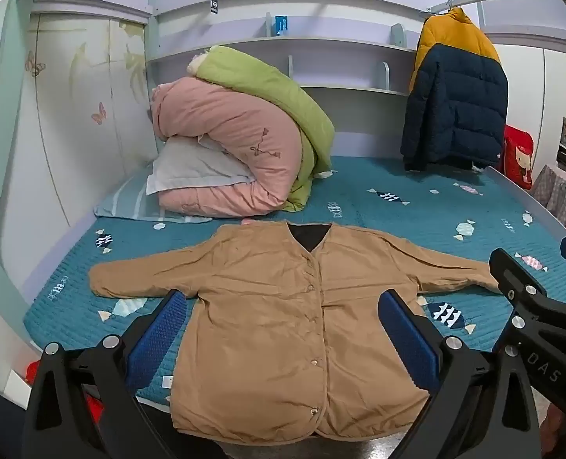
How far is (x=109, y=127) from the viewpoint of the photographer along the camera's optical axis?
2.436ft

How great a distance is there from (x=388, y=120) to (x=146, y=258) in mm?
1271

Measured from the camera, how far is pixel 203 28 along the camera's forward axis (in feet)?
2.80

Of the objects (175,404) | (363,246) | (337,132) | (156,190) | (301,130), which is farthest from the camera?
(337,132)

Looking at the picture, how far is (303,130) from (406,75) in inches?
29.63

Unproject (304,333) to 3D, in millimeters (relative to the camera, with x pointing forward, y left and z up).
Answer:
(394, -38, -184)

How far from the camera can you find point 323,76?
989 millimetres

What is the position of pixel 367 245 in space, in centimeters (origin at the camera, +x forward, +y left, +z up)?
(59.5, -22.0, -4.2)

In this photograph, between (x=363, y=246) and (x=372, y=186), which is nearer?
(x=363, y=246)

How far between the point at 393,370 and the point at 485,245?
1.913 feet

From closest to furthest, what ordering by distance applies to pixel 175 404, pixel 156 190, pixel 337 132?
pixel 175 404 → pixel 156 190 → pixel 337 132

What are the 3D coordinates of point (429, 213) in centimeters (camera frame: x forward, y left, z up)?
(75.8, -53.5, 5.7)

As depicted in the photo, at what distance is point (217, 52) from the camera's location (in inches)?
25.62

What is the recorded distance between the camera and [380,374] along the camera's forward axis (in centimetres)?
31.5

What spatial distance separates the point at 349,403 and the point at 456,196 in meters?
0.98

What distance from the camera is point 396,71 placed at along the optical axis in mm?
926

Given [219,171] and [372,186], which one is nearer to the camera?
[219,171]

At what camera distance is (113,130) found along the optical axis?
0.77m

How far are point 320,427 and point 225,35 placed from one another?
1439mm

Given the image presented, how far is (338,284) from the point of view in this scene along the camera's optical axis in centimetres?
49.5

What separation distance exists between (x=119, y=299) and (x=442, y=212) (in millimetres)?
1059

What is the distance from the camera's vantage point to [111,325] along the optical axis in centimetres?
39.5

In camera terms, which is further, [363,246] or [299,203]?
[299,203]
